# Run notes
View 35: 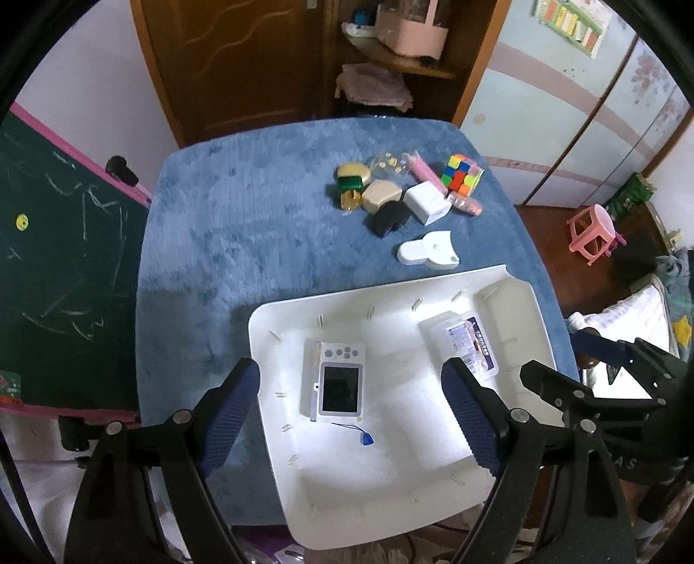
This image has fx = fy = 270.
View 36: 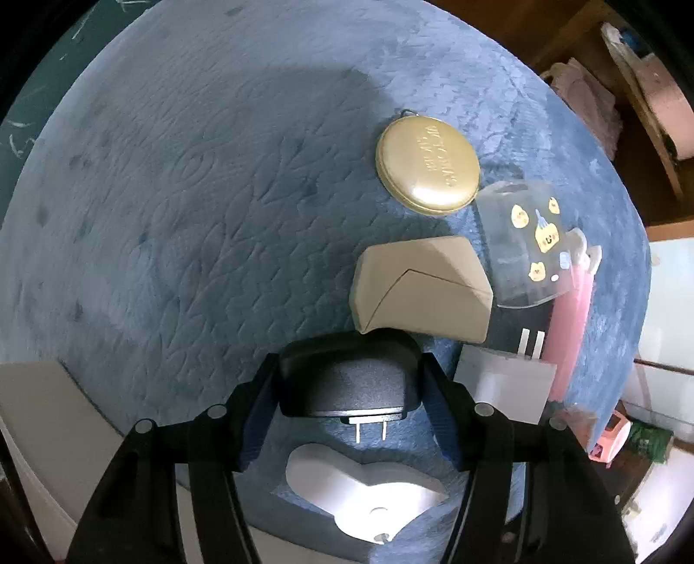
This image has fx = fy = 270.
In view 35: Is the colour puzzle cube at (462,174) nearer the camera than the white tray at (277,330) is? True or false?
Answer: false
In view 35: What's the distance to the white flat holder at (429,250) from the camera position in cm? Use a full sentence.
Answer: From the lens, the white flat holder at (429,250) is about 35.1 centimetres away.
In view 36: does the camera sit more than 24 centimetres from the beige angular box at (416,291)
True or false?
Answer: false
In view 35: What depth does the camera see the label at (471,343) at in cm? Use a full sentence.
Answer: Measured from the camera, the label at (471,343) is 29.0 centimetres away.
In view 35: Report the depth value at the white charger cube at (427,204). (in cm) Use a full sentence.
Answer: From where the picture was taken, the white charger cube at (427,204) is about 36.8 centimetres away.
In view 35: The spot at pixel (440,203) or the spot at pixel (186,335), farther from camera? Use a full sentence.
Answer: Seen from the camera, of the spot at pixel (440,203) and the spot at pixel (186,335) the further one is the spot at pixel (440,203).
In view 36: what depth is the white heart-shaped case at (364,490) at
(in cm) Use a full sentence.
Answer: The distance between the lens and the white heart-shaped case at (364,490) is 10.5 centimetres.
